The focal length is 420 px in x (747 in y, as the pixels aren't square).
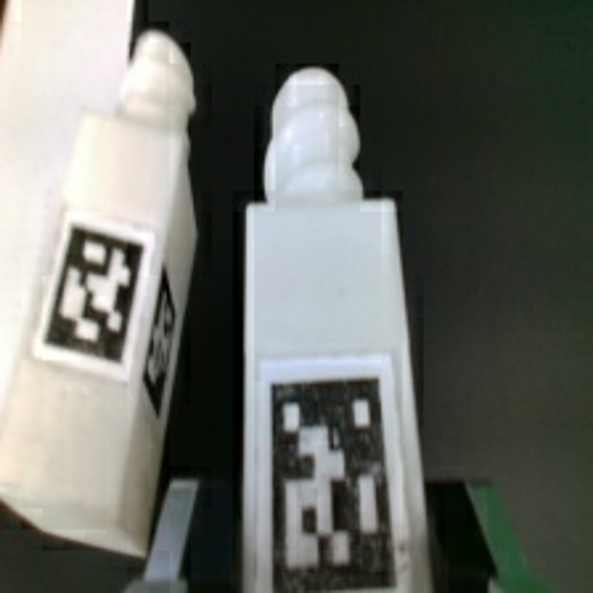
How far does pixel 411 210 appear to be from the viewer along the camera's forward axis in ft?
0.534

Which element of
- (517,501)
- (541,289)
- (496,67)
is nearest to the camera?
(517,501)

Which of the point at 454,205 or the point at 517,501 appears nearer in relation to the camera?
the point at 517,501

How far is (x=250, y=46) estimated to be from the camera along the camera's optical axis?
17.9 centimetres

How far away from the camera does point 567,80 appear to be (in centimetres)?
18.9

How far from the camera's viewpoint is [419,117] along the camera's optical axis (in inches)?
6.92

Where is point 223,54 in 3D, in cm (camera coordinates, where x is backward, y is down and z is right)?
(-17.6, -5.6, -3.2)

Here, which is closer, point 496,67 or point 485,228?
point 485,228

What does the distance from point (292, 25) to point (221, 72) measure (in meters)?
0.035

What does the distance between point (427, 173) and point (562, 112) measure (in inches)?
2.66

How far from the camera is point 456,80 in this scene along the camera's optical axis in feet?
0.600

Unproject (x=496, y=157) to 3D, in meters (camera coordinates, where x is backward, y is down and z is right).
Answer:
(-0.173, -0.031, 0.081)

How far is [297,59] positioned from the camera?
0.586 feet

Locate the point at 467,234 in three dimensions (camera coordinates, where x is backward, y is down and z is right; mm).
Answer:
(-162, -13, 64)

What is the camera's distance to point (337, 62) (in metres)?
0.180

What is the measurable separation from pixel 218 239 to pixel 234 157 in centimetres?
2.2

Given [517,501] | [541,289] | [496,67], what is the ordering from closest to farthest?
[517,501] < [541,289] < [496,67]

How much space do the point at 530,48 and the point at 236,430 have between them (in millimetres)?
164

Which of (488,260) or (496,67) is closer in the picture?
(488,260)

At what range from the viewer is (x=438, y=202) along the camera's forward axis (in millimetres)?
165

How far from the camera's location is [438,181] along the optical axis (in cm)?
16.8

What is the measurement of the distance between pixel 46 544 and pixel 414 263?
5.32 inches

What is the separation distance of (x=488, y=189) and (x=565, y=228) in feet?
0.102
